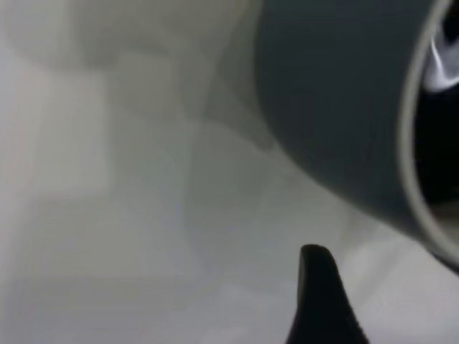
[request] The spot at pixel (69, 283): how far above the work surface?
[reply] It's 0.00 meters up.
